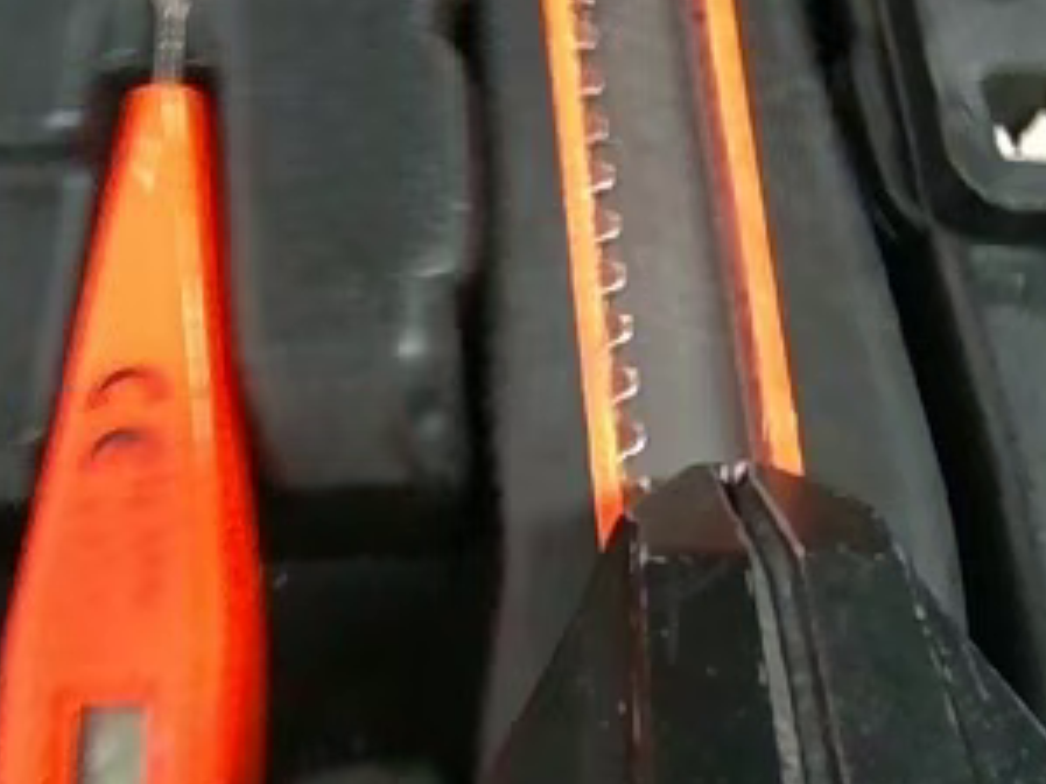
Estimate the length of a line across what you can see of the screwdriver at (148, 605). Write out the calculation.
Real size ≈ 1.6 cm
Endpoints: (16, 594), (260, 615)
Apparent size = √((260 − 16)² + (615 − 594)²) = 245 px
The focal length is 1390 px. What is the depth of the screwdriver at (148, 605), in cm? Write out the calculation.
Distance from the camera = focal length × real size ÷ apparent size = 1390 × 1.6 ÷ 245 = 9.1 cm
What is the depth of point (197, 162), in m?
0.111
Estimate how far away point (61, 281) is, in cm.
10.7
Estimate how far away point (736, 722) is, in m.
0.066
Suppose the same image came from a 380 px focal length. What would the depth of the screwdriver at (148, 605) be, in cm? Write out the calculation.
Distance from the camera = focal length × real size ÷ apparent size = 380 × 1.6 ÷ 245 = 2.5 cm
